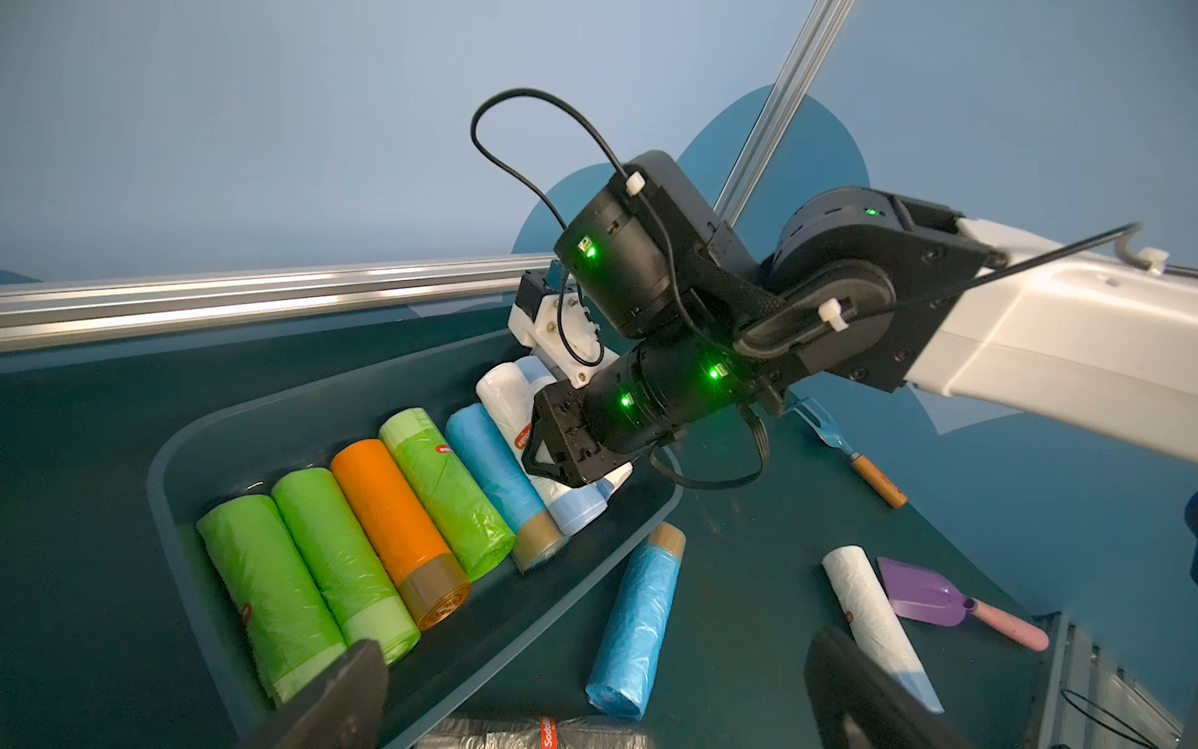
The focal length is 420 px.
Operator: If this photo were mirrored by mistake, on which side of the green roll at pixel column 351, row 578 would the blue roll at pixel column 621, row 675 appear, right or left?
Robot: left
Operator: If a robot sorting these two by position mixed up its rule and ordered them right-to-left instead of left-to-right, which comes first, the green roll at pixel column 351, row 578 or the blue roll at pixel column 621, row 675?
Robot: the blue roll
